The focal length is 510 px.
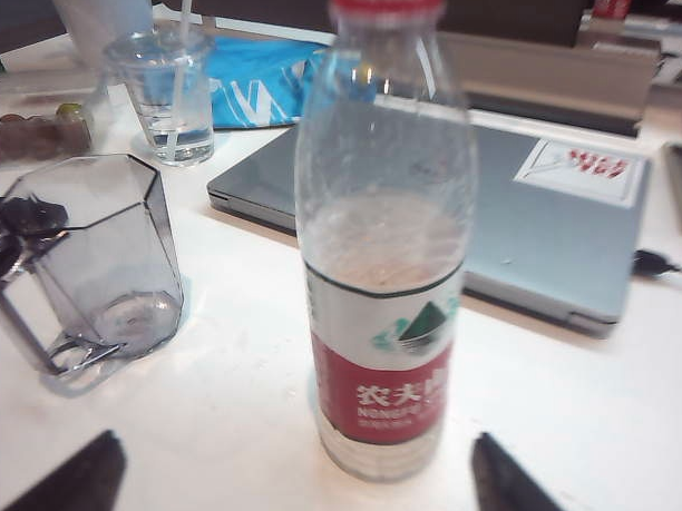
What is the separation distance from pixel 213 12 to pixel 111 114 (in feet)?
1.140

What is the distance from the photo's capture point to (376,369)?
192 millimetres

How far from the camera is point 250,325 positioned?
0.332 m

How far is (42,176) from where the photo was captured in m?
0.294

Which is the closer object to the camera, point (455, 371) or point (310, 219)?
point (310, 219)

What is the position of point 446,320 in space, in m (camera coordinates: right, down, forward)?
(0.039, 0.024, 0.187)

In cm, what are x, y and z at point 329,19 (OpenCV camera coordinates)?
(-1.8, -35.6, 76.6)

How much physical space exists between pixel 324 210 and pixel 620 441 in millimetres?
209

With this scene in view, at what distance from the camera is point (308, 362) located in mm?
307

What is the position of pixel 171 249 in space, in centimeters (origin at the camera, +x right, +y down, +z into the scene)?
(-10.1, -0.3, 30.3)

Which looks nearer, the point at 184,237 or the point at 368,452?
the point at 368,452

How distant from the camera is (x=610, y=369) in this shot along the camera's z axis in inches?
11.70

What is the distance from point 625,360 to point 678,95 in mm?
465

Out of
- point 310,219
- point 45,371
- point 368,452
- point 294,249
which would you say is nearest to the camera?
point 310,219

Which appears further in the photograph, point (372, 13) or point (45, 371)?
point (45, 371)

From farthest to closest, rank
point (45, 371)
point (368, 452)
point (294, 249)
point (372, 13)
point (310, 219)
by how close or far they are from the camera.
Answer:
point (294, 249) > point (45, 371) > point (368, 452) > point (310, 219) > point (372, 13)

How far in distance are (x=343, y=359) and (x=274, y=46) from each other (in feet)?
1.961

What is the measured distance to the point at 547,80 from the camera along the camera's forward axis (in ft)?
2.023

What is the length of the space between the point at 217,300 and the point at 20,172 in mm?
294

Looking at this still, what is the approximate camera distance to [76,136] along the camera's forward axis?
51.6cm

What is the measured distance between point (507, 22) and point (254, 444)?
1.990ft

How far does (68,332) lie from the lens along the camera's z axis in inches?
11.47

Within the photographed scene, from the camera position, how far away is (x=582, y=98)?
60.9cm
